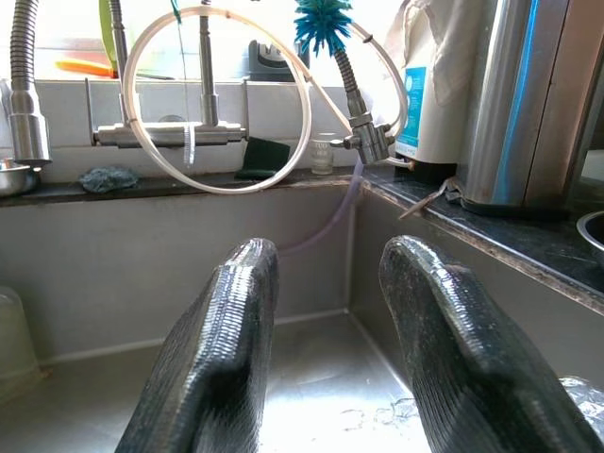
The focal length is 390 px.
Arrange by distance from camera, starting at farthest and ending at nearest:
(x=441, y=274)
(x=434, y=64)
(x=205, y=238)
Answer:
(x=205, y=238)
(x=434, y=64)
(x=441, y=274)

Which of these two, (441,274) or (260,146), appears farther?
(260,146)

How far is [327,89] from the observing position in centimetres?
55.3

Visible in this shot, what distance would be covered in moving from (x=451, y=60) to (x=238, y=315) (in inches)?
17.52

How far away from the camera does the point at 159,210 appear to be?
482 millimetres

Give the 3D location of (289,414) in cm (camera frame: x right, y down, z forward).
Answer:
(-2.0, 21.6, 43.2)

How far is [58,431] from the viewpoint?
0.41 m

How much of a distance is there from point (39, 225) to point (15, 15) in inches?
10.04

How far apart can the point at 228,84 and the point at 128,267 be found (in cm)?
27.6

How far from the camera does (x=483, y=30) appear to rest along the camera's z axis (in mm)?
381

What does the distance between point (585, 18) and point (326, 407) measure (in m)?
0.47

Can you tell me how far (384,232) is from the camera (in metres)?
0.48

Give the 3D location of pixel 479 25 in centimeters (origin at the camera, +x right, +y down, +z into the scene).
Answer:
(18.5, -21.6, 39.5)

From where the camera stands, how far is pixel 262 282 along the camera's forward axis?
0.249ft

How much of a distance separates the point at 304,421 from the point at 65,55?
21.67 inches

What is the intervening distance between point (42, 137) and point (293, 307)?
1.331 ft

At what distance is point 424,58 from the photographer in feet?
1.56

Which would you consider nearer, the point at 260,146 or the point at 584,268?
the point at 584,268

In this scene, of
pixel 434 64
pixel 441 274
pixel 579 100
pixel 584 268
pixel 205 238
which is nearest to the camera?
pixel 441 274

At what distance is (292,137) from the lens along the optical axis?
553 mm

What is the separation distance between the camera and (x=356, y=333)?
0.57 metres

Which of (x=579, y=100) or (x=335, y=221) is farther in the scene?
(x=335, y=221)

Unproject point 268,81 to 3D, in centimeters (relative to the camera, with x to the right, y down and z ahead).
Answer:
(-5.6, -21.7, 55.6)
